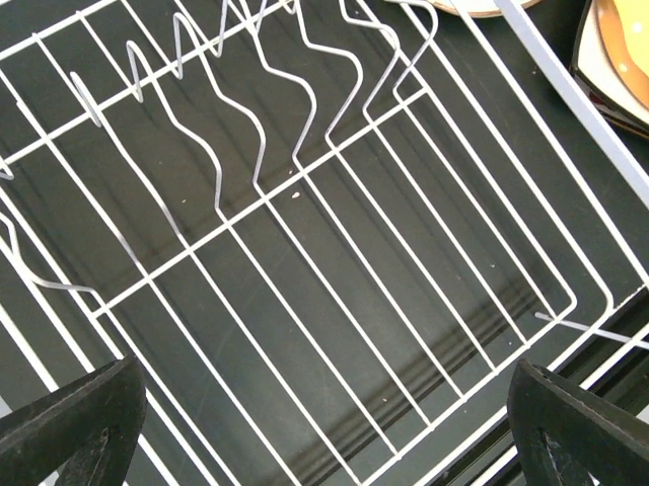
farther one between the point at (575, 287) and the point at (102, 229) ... The point at (575, 287)
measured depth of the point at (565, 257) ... 31.6 centimeters
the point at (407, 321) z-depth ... 28.9 centimeters
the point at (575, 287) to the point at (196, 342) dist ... 29.5 centimeters
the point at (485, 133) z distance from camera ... 31.6 centimeters
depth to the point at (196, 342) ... 27.5 centimeters
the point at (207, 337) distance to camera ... 27.6 centimeters
